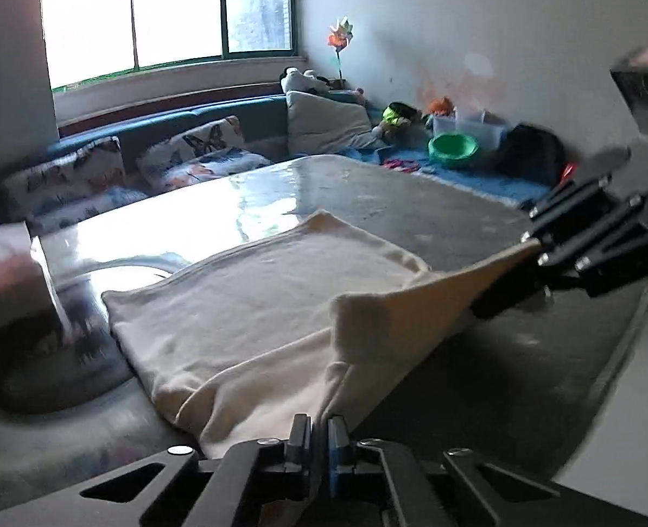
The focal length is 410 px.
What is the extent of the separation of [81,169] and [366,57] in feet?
6.850

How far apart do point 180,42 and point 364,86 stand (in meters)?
1.406

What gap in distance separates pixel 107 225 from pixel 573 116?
7.225 ft

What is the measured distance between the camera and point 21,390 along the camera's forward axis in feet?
0.856

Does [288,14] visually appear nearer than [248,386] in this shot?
No

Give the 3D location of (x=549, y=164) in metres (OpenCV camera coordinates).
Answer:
(1.163, -0.554, 1.836)

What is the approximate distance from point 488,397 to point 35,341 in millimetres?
408

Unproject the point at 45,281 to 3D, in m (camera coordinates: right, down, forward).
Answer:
(-0.300, 0.008, 0.362)

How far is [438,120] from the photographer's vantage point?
2.175 m

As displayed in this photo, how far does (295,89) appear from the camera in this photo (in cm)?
248.7

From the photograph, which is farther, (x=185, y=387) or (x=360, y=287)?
(x=360, y=287)

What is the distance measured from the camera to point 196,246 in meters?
0.480

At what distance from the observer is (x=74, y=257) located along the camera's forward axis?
48.2cm

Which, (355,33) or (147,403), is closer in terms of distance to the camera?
(147,403)

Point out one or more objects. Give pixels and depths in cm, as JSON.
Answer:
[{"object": "bench", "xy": [425, 205], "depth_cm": 58.9}, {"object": "cream garment", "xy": [273, 292], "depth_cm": 34.6}]

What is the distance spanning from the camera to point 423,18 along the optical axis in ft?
7.388

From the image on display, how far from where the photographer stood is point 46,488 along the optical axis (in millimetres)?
179

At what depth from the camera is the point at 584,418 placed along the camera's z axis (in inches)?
9.01
